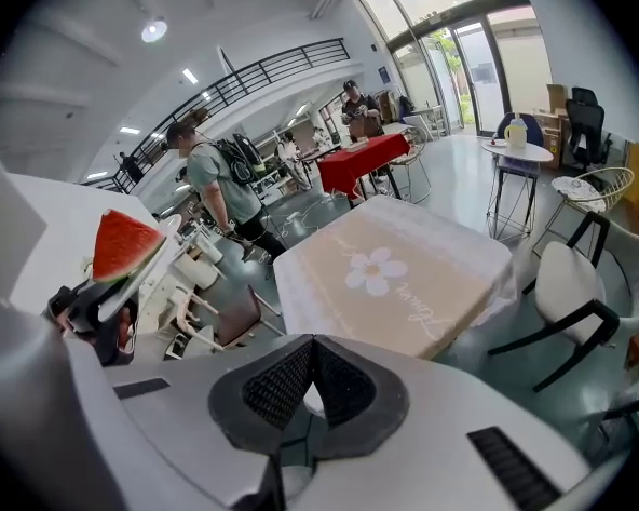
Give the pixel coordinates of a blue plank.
not in this picture

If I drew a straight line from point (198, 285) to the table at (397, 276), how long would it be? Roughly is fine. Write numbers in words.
three hundred thirteen centimetres

